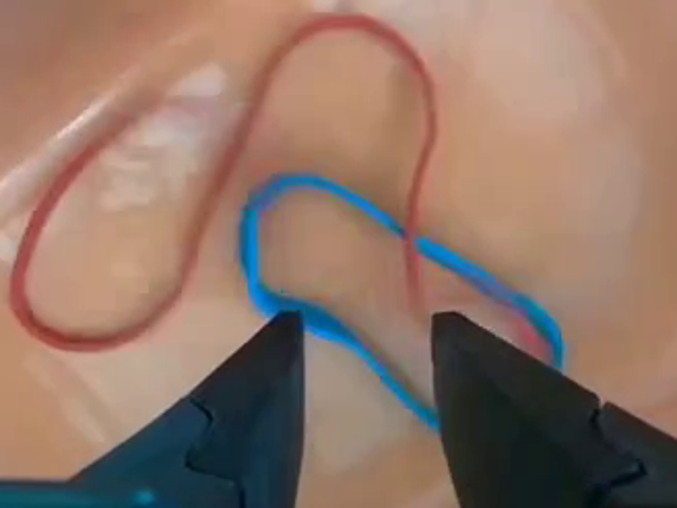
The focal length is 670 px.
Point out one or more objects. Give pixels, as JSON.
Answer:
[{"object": "red rubber band", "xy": [137, 201]}]

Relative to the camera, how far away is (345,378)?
0.479ft

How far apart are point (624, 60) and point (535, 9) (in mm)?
21

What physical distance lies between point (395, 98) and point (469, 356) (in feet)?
0.196

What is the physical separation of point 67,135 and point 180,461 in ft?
0.283

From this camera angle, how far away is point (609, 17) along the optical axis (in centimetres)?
13.0

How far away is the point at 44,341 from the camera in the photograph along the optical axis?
0.448 feet

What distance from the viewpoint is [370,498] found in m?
0.155

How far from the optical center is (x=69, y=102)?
12.3cm

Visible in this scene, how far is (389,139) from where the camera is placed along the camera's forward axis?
132 millimetres

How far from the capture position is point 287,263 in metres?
0.137

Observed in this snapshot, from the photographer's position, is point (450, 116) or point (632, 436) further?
point (450, 116)

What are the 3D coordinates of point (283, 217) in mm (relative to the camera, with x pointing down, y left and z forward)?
(-7, 11, 135)

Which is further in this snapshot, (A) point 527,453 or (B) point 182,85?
(B) point 182,85

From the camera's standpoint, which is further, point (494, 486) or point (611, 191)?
point (611, 191)

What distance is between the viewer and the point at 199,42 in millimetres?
123

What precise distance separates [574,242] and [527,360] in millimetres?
61

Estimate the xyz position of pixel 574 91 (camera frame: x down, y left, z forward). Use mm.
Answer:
(-32, -46, 133)
